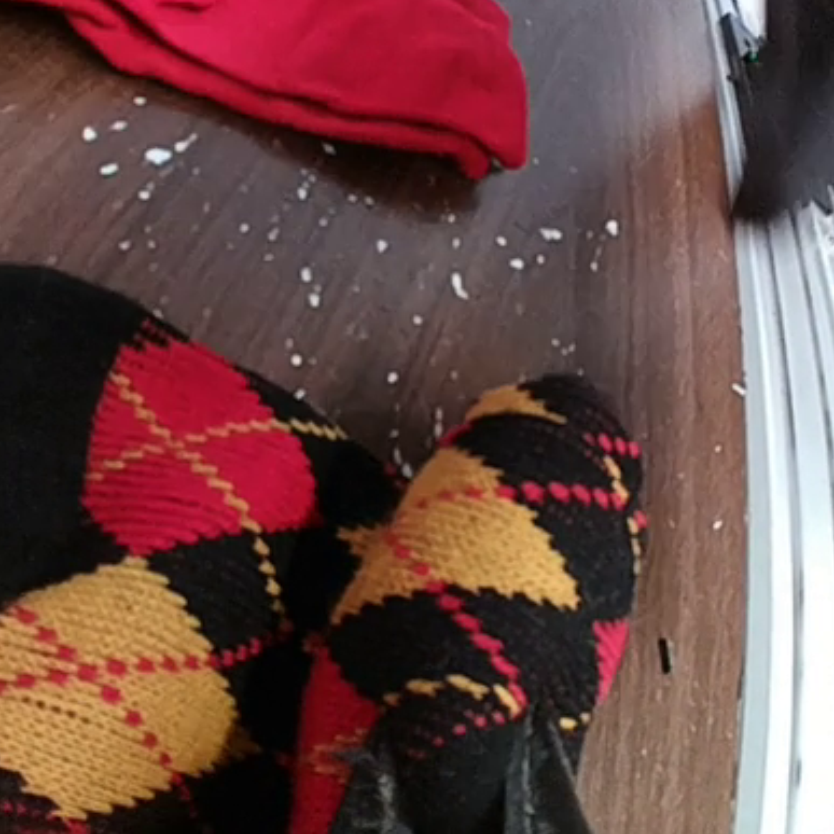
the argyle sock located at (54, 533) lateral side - left
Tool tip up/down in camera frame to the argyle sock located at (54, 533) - up
